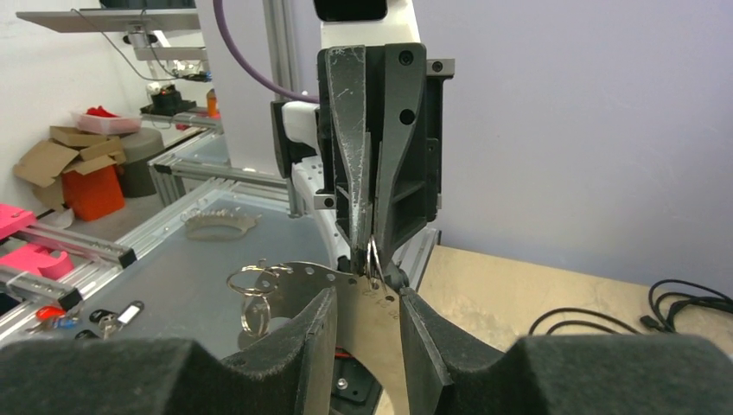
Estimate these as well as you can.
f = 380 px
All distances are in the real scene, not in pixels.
Distance from the point at 328,178 to the point at 69,154? No need to be exact.
2.5 m
The point at 178,102 and the point at 73,246: distance? No need to be exact.
1.0 m
Is the point at 328,178 nearer to the point the photo was taken from than the point at 110,178?
Yes
Where along the depth axis is the point at 69,154, counting from the camera? No need to be exact.
2.1 m
What depth would a depth sensor at the camera report for the point at 73,246? No need to be exact.
0.7 m
Is the distance from the camera to the point at 532,312 greater than the distance to the point at 183,65?
No
